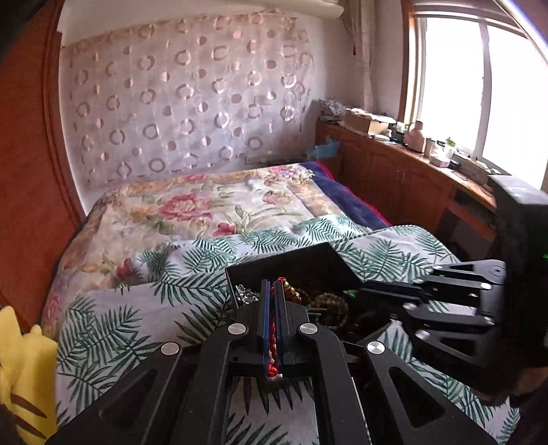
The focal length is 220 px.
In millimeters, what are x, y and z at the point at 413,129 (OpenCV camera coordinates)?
(1042, -709, 1253)

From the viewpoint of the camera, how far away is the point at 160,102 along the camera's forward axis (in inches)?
55.84

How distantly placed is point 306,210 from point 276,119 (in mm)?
1301

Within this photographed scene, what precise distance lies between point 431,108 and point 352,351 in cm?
210.5

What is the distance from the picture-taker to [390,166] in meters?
1.346

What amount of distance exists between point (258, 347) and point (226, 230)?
0.773 metres

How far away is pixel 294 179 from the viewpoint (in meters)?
1.260

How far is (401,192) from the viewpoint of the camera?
129.9cm

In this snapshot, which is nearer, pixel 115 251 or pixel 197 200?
pixel 115 251

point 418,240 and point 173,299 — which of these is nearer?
point 173,299

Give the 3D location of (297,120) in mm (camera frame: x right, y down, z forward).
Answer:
(231, -1004, 1950)

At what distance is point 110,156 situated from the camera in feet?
4.763

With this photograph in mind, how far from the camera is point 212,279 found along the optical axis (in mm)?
275

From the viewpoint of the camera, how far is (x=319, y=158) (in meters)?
1.746

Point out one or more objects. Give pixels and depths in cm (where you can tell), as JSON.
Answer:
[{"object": "floral quilt", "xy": [202, 204], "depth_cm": 100.2}, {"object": "black open jewelry box", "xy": [292, 264], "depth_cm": 24.7}, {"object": "yellow plush toy", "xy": [20, 372]}, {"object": "red cord bracelet", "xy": [272, 330]}]

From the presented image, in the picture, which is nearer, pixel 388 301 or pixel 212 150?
pixel 388 301

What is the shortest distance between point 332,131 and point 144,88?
5.692 ft

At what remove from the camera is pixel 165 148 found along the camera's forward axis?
65.03 inches
